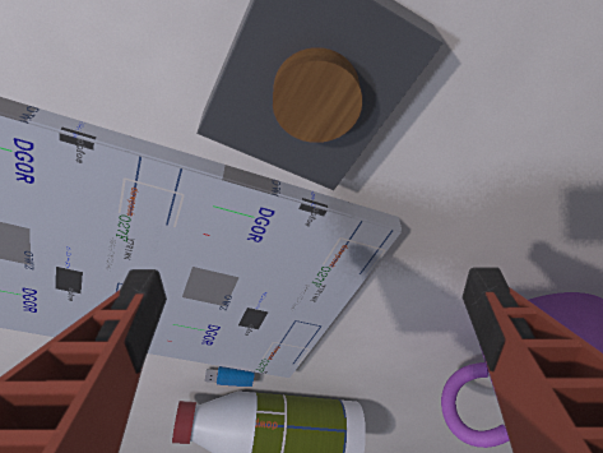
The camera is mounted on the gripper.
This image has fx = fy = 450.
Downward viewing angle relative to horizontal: 46 degrees
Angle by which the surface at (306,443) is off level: 49 degrees
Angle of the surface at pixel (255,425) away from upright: 19 degrees
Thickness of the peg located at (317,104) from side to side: 3.1cm
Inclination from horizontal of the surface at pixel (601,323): 90 degrees
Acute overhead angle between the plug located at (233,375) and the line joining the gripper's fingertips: 12 degrees
